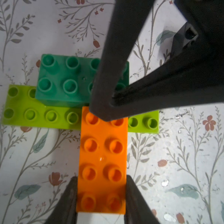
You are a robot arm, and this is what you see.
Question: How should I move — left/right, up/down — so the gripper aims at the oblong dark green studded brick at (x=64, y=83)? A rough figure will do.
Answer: The sideways and vertical offset from the gripper's axis to the oblong dark green studded brick at (x=64, y=83) is 3 centimeters to the left and 6 centimeters up.

